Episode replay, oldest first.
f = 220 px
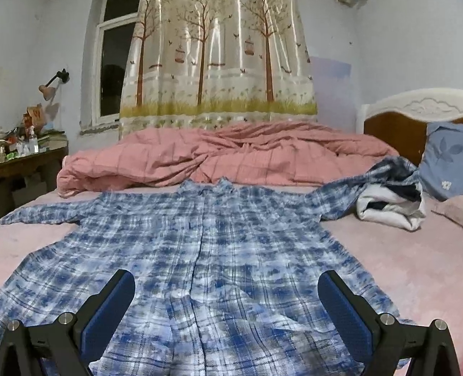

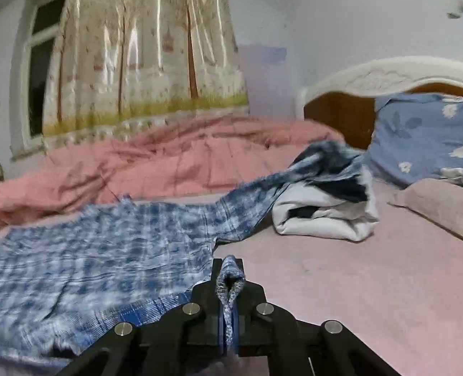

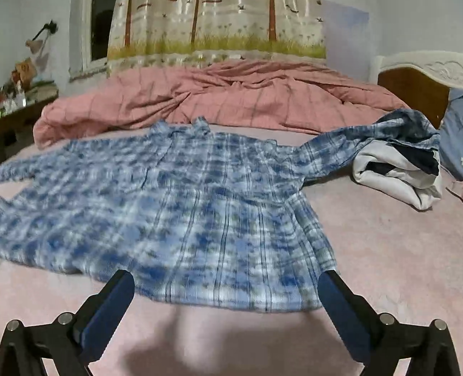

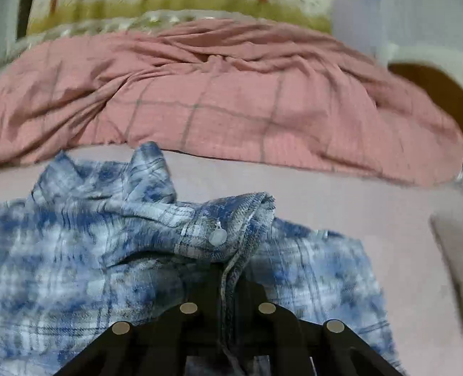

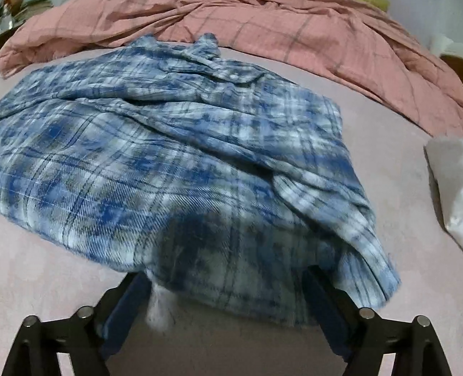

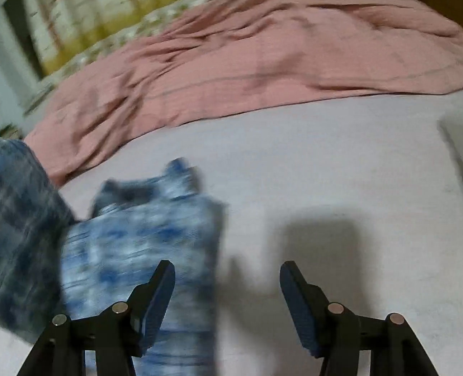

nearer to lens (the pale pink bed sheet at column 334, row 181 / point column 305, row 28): the pale pink bed sheet at column 334, row 181
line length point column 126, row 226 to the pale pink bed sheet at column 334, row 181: 8.9 in
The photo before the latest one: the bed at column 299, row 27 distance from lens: 14.2 in
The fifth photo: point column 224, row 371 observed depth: 3.0 in
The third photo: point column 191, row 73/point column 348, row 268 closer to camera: point column 348, row 268
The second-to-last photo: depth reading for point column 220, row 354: 3.2 in
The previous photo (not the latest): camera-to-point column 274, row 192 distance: 5.7 in
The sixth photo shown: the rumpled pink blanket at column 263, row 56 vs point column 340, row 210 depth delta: 5.7 in
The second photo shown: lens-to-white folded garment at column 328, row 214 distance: 14.9 in
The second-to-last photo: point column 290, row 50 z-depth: 15.3 in
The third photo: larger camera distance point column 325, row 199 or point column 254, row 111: point column 254, row 111
